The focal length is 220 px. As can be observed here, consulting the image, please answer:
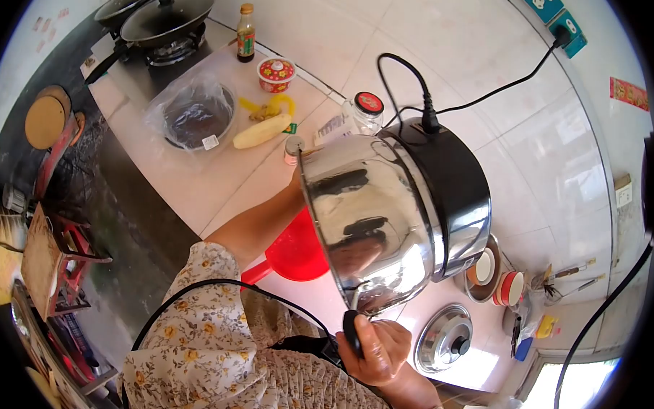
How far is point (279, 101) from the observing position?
63.1 centimetres

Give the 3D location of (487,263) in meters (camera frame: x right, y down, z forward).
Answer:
(0.595, 0.228, 0.653)

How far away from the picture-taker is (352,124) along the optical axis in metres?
0.55

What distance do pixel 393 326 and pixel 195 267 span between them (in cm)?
24.3

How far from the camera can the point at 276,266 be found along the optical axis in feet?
1.56

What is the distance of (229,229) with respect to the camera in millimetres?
310

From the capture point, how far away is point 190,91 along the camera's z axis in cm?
40.0

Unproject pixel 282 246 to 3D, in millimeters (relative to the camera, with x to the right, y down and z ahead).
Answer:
(-104, 100, 514)

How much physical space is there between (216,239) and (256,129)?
1.192 feet

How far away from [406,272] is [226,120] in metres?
0.50

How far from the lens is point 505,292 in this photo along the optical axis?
1.948 ft

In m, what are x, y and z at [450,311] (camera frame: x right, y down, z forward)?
(0.439, 0.388, 0.643)

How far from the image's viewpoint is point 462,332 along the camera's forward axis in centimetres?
58.9

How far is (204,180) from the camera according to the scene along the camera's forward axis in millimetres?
512

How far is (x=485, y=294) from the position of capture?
25.24 inches
